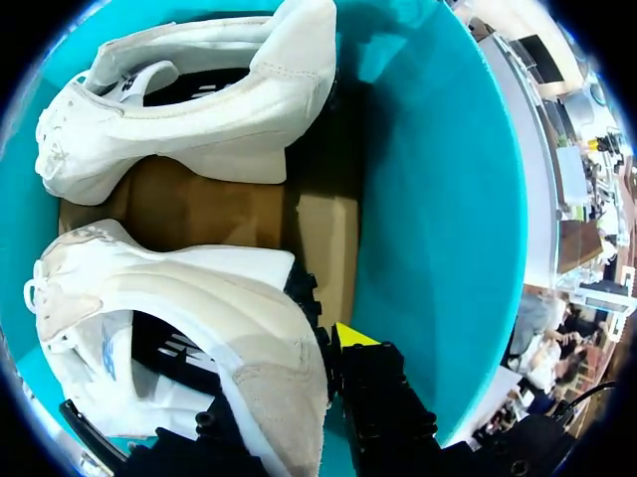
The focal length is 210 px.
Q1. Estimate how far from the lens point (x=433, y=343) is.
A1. ~8 cm.

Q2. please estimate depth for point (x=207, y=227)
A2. ~15 cm.

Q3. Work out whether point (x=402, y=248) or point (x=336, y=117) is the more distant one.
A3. Point (x=336, y=117).

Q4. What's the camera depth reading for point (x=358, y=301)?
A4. ~17 cm.

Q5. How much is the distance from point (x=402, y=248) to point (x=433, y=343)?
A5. ~6 cm.

